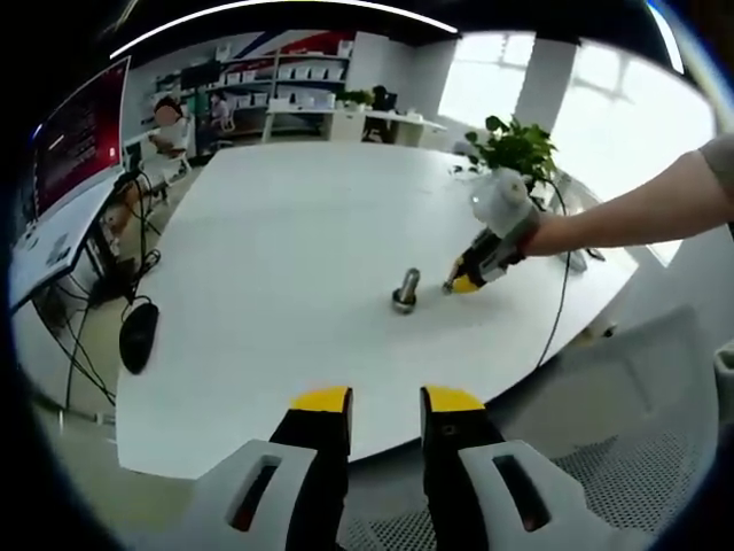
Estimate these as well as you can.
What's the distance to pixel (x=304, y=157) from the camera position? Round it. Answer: Looking through the camera, pixel (x=304, y=157) is about 80 centimetres away.
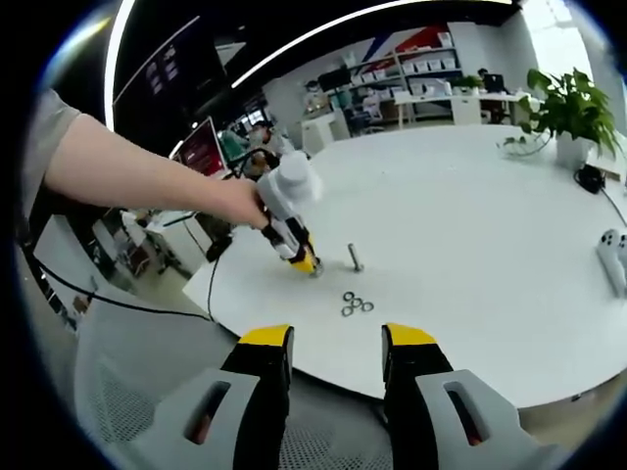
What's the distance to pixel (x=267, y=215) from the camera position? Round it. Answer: Looking through the camera, pixel (x=267, y=215) is about 28 centimetres away.
